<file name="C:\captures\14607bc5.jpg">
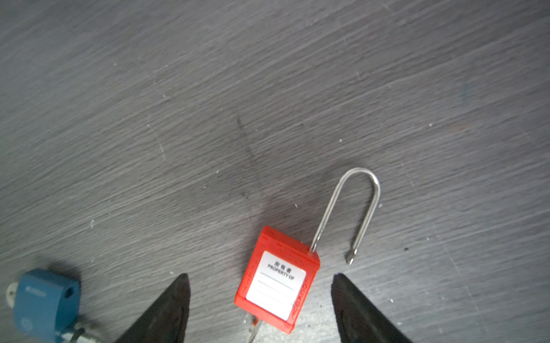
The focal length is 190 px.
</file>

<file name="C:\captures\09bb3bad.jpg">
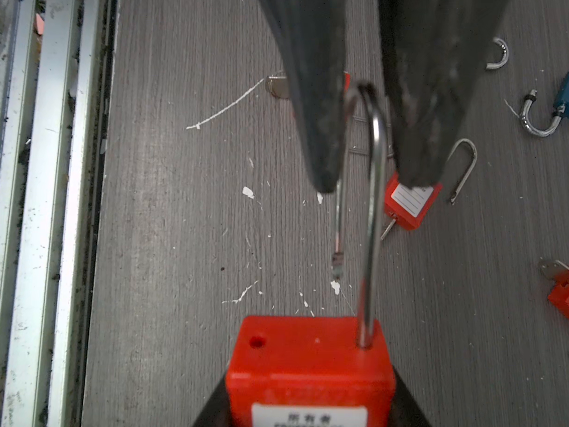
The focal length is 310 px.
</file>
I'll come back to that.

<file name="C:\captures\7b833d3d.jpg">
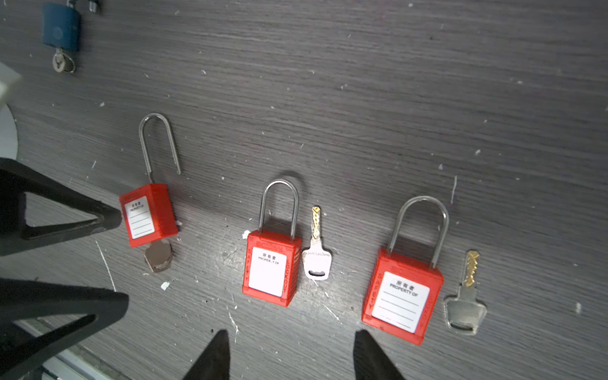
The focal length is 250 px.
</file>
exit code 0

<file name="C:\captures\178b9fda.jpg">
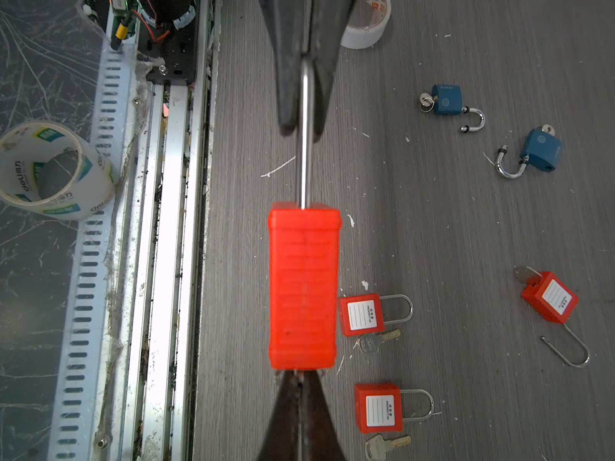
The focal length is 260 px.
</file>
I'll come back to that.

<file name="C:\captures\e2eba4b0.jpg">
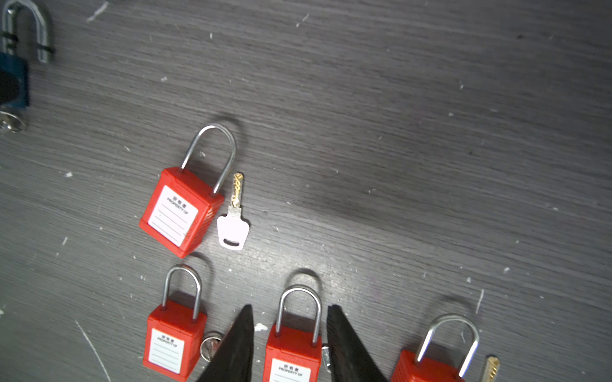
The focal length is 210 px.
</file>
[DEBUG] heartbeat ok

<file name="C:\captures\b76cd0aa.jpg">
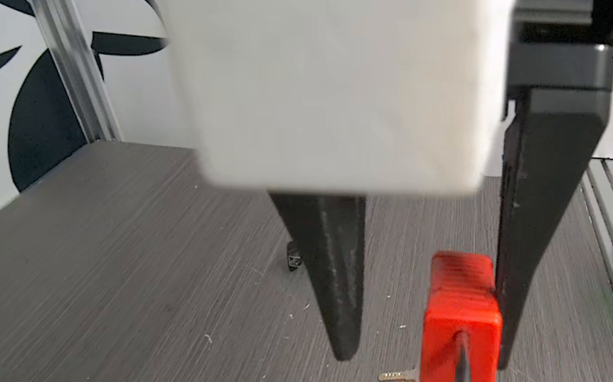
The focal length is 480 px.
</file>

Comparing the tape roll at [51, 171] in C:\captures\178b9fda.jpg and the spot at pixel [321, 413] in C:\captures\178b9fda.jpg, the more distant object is the tape roll at [51, 171] in C:\captures\178b9fda.jpg.
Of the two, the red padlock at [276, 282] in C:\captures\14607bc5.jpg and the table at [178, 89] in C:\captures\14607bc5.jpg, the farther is the table.
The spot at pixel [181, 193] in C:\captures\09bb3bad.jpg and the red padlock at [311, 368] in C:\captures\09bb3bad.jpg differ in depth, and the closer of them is the red padlock at [311, 368] in C:\captures\09bb3bad.jpg.
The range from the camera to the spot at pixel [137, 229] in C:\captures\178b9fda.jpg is eleven inches.
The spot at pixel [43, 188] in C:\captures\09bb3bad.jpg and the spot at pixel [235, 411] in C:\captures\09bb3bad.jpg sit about ten inches from each other.
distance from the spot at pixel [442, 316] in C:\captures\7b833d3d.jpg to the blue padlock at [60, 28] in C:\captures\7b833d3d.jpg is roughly sixteen inches
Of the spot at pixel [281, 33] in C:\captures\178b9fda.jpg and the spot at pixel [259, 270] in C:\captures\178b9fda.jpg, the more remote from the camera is the spot at pixel [259, 270] in C:\captures\178b9fda.jpg.
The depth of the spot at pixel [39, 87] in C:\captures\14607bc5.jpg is six inches.
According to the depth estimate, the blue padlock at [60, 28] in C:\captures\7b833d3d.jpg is nine inches from the camera.
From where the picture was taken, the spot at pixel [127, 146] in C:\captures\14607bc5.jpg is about six inches away.
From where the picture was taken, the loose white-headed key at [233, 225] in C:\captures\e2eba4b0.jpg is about six inches away.
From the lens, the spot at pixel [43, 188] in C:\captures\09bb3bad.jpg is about ten inches away.
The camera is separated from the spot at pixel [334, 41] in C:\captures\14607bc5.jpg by five inches.
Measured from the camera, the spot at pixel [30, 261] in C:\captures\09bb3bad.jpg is ten inches away.
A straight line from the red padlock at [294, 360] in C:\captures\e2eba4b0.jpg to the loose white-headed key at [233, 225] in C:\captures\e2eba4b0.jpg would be four inches long.
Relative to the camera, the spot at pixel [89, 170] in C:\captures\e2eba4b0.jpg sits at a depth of seven inches.
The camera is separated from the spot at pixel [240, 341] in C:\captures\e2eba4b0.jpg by three inches.
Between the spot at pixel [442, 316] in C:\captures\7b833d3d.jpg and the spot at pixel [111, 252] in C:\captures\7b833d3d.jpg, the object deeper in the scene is the spot at pixel [111, 252] in C:\captures\7b833d3d.jpg.
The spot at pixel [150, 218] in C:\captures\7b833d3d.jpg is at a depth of eight inches.
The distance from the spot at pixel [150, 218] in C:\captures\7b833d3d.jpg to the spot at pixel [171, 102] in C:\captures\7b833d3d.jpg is four inches.
